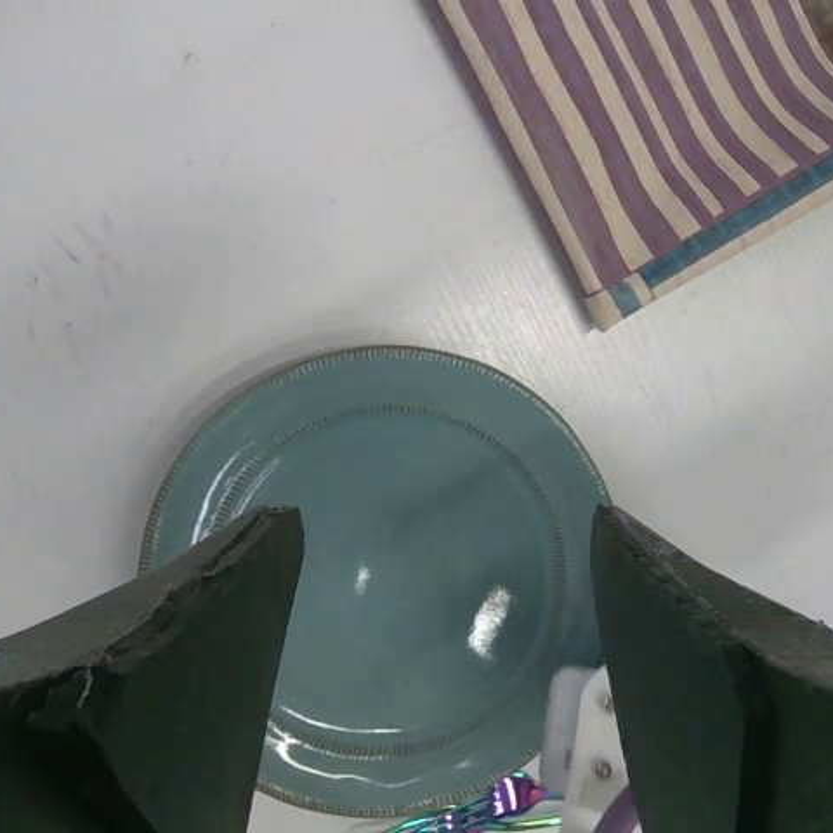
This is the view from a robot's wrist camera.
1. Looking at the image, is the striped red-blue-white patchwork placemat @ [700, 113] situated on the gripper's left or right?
Right.
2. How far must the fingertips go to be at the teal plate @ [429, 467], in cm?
21 centimetres.
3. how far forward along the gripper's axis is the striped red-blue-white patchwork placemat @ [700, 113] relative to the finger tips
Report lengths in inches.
11 inches.
